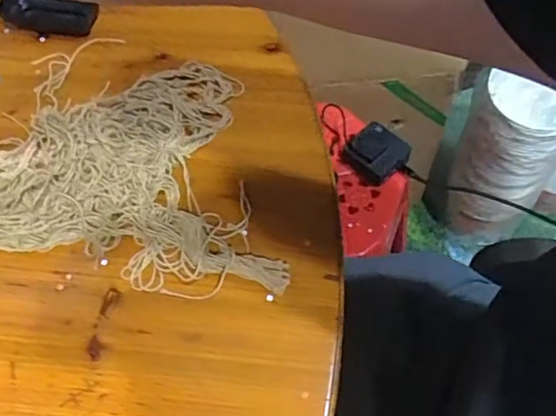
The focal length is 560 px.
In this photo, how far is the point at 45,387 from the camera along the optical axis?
0.430 m

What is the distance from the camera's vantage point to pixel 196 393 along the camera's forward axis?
0.425 metres

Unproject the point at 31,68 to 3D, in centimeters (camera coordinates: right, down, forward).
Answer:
(-26.4, -14.9, 60.2)

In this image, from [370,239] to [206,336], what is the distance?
413mm

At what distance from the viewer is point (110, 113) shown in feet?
1.782

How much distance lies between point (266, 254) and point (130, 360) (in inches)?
5.50

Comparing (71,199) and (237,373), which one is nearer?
(237,373)

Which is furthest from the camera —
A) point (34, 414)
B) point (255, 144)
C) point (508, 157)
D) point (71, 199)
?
point (508, 157)

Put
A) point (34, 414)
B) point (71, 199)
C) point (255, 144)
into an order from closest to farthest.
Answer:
point (34, 414) < point (71, 199) < point (255, 144)

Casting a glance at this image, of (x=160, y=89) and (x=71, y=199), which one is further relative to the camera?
(x=160, y=89)

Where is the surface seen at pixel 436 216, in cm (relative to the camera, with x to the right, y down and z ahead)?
(37.1, 2.0, 132.6)

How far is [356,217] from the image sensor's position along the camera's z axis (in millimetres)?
824

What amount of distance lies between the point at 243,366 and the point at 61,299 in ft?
0.544

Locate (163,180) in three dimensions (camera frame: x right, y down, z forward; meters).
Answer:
(-0.103, -0.025, 0.503)

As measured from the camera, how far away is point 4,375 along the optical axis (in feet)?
1.431

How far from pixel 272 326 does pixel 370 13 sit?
0.265 metres

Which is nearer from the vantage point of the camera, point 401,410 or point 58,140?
point 401,410

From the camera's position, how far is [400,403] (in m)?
0.448

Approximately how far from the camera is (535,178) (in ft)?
3.457

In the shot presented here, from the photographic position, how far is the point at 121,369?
436 mm

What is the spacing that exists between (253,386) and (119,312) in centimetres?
12.8

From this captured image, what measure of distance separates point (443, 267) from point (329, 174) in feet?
0.640

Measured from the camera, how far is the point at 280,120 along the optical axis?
0.559 meters
